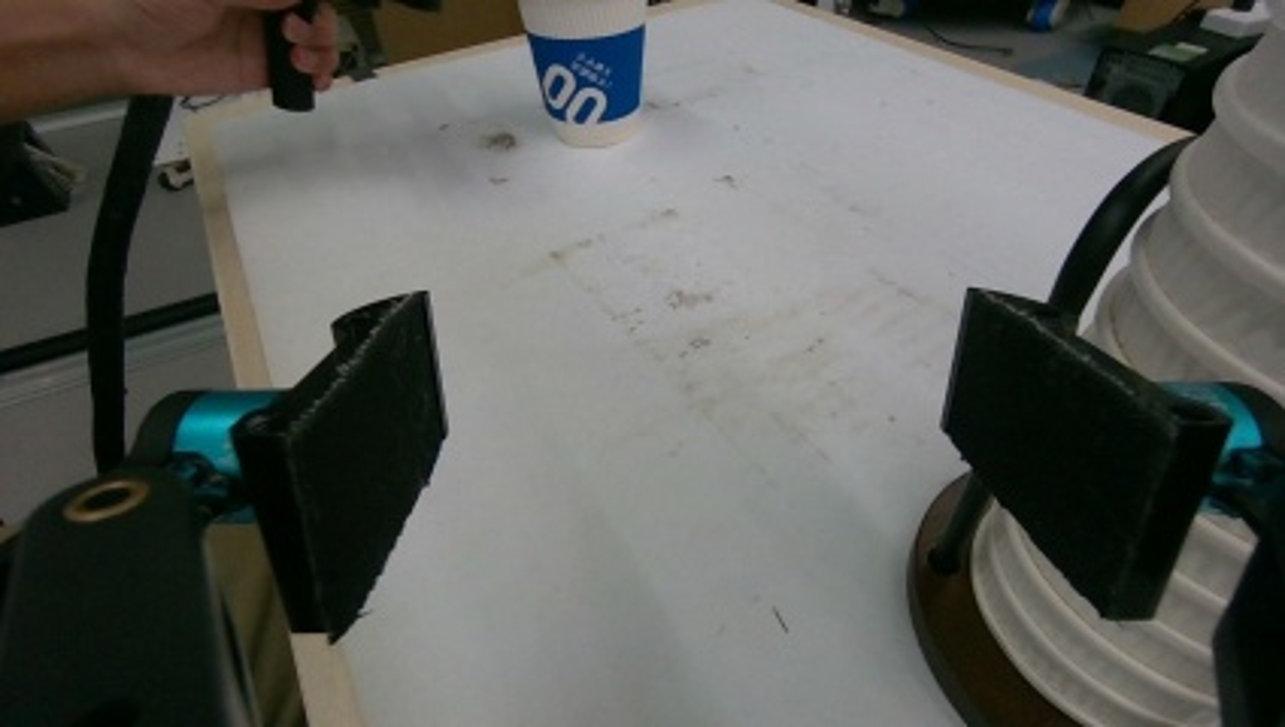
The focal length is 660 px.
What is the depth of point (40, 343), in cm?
132.5
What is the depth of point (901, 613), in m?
0.192
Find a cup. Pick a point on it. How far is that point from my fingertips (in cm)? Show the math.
Where the fingertips would meet: at (694, 401), depth ≈ 11.2 cm
Cup: at (586, 34), depth ≈ 37.0 cm
Ahead = object depth − fingertip depth = 37.0 − 11.2 = 25.8 cm
Right of the fingertips ≈ -4.0 cm
Down from the fingertips ≈ -19.1 cm
Total distance = √(ahead² + right² + down²) = √(25.8² + (-4.0)² + (-19.1)²) = 32.3 cm
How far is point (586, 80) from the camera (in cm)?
39.0
